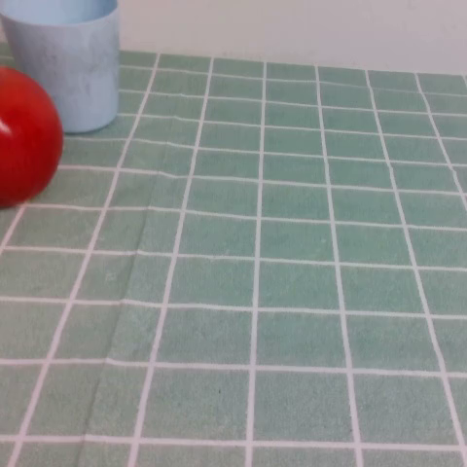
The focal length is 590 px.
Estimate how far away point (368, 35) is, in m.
0.55
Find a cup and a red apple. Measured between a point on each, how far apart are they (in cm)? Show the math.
Cup: at (63, 41), depth: about 38.4 cm
Red apple: at (31, 128), depth: about 33.1 cm
Difference in the image plane: about 6.7 cm
Depth difference = 38.4 - 33.1 = 5.3 cm
Total distance = sqrt(difference in the image plane^2 + depth difference^2) = sqrt(6.7^2 + 5.3^2) = 8.5 cm
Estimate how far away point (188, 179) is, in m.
0.40
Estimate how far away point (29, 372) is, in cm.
27.5
